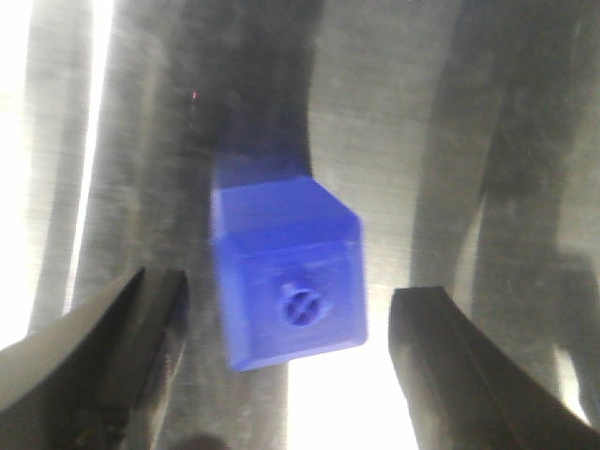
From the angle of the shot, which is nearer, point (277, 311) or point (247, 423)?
point (277, 311)

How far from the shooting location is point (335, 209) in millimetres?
146

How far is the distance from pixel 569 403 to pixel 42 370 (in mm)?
292

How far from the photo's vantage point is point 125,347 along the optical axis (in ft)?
0.28

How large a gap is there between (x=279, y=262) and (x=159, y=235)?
0.268ft

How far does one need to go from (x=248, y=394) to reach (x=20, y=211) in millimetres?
128

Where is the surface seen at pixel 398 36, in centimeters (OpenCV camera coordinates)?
(4.5, -6.9, 19.1)

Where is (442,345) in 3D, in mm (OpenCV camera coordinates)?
(30, 28, 92)

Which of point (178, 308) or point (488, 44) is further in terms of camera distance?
point (488, 44)

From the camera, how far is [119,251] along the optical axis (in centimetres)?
19.1

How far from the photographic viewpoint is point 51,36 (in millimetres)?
167

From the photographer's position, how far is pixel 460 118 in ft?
0.67

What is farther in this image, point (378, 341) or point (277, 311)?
point (378, 341)

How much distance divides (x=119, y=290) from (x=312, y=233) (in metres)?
0.06

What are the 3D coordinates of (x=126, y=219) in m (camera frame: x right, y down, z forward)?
(-0.066, 0.007, 0.188)

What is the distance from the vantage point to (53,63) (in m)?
0.17

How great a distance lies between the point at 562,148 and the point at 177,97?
17.7 centimetres

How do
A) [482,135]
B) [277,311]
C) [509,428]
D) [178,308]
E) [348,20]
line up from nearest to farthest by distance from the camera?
1. [509,428]
2. [178,308]
3. [277,311]
4. [348,20]
5. [482,135]

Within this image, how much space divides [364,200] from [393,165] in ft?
0.07

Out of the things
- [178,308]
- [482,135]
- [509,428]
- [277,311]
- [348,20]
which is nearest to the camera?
[509,428]

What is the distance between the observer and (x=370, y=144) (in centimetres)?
20.0

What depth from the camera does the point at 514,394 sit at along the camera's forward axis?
0.250 feet

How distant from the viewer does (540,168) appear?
22.1 centimetres
